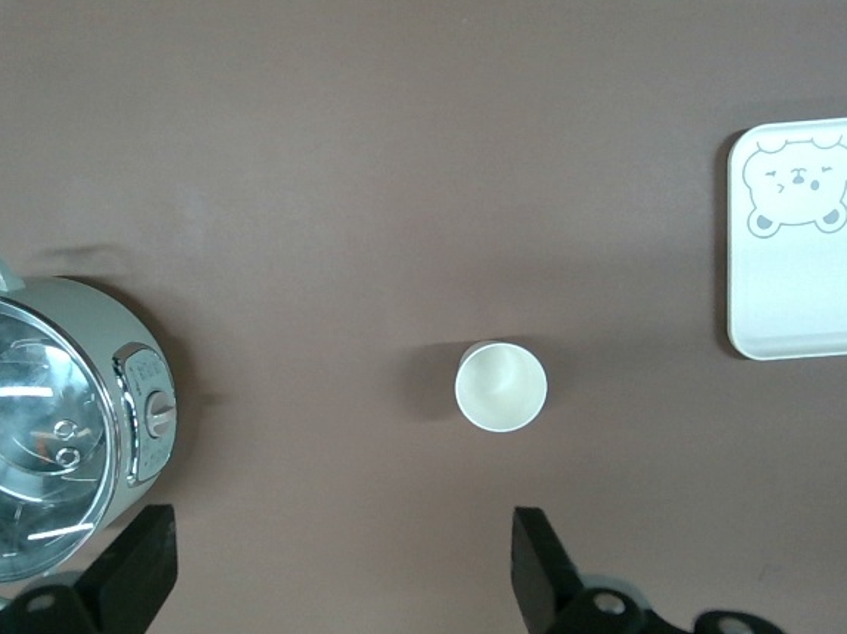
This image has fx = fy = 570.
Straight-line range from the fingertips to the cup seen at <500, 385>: 0.404 metres.
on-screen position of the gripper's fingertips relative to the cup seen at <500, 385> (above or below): Below.
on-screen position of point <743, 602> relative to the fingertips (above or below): Below.
